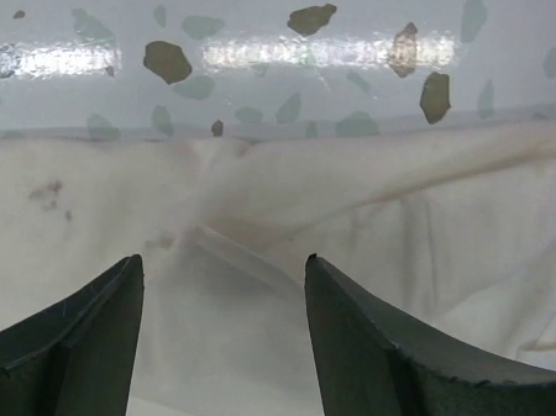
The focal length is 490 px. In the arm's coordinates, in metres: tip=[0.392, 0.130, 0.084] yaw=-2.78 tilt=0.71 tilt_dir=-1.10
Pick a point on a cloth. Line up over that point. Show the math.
Cloth: pixel (477, 228)
Spot straight below the gripper: (236, 233)
Error right in the image ~ 0.087 m
Error up in the image ~ 0.008 m
Image right, in the arm's axes = (cos(yaw), sin(yaw)) = (cos(-2.78), sin(-2.78)) = (-0.935, -0.354)
Image up, in the arm's axes = (-sin(yaw), cos(yaw)) = (0.354, -0.935)
Move = error right * image right + error up * image up = 0.087 * (-0.935, -0.354) + 0.008 * (0.354, -0.935) = (-0.079, -0.038) m
Target = tip + move = (0.392, 0.130) + (-0.079, -0.038) = (0.313, 0.092) m
Length of the move = sqrt((-0.079)**2 + (-0.038)**2) = 0.088 m
Lined up before moving (within 0.02 m)? 0.088 >= 0.02, so no
